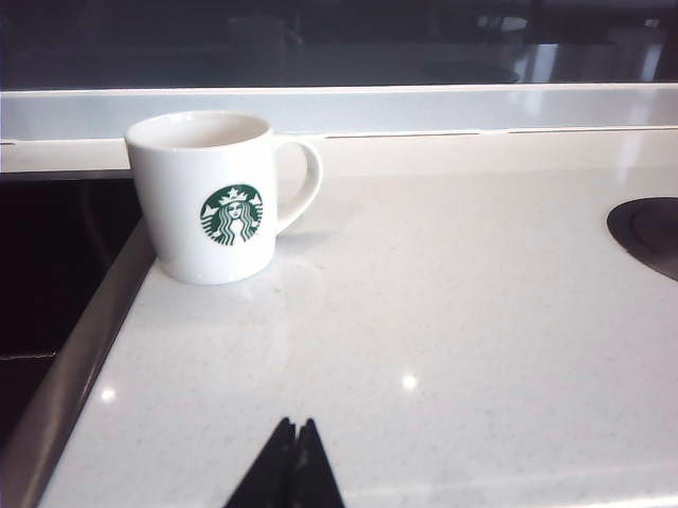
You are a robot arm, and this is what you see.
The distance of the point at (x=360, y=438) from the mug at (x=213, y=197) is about 6.1 in.
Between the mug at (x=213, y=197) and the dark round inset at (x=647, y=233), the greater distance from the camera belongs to the dark round inset.
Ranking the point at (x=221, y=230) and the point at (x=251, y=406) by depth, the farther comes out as the point at (x=221, y=230).
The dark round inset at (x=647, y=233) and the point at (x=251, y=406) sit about 12.5 in from each other.
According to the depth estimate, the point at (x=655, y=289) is 12.1 in from the camera.
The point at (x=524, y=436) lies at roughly 8.2 in from the camera.
